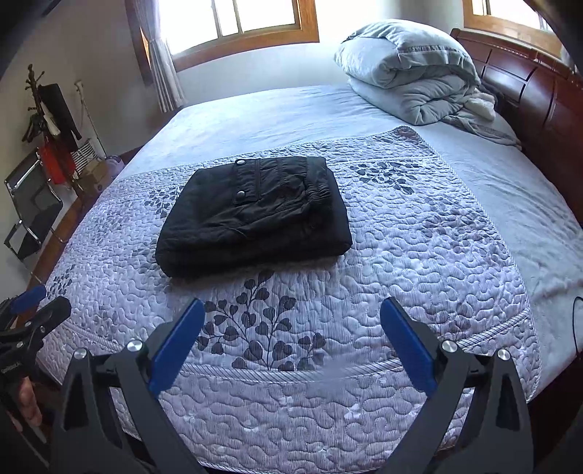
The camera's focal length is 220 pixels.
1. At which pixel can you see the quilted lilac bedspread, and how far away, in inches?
(418,255), 13.3 in
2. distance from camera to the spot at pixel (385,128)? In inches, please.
27.6 in.
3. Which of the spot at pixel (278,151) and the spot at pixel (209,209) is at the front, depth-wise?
The spot at pixel (209,209).
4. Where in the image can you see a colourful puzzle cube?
Not in view.
